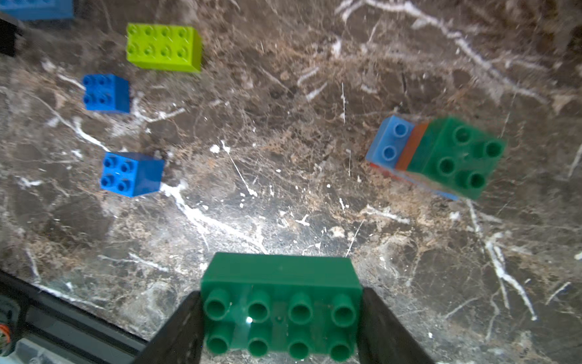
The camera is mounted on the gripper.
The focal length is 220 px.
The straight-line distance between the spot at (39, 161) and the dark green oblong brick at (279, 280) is 0.32 metres.
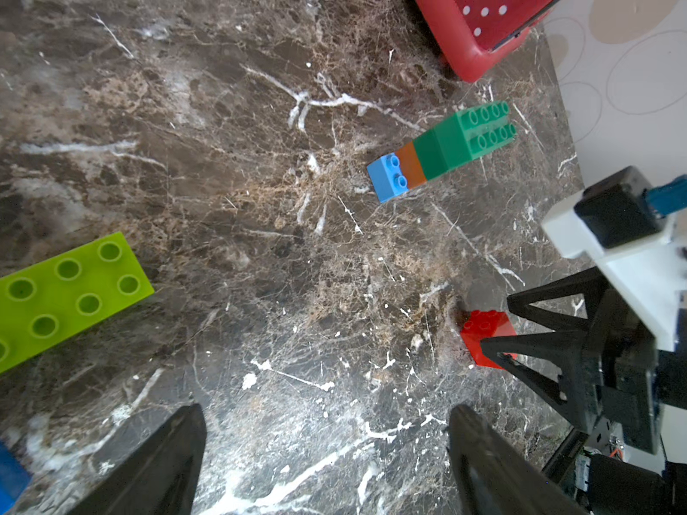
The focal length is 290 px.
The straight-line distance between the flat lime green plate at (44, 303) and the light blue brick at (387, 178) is 0.22 metres.
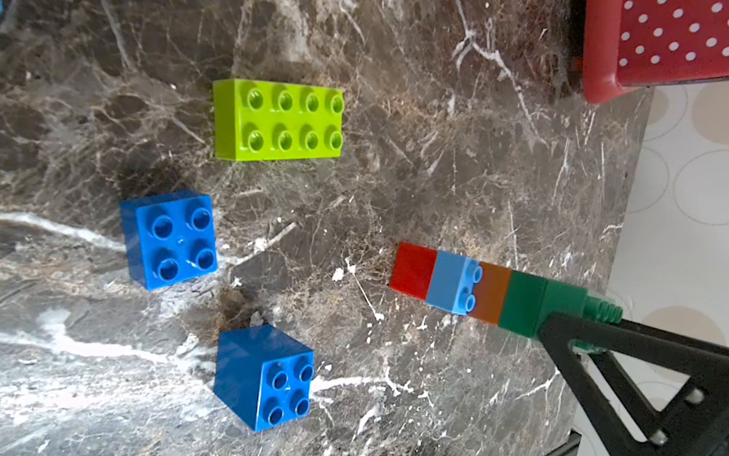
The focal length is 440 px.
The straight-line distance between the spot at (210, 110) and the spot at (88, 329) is 0.10 metres.
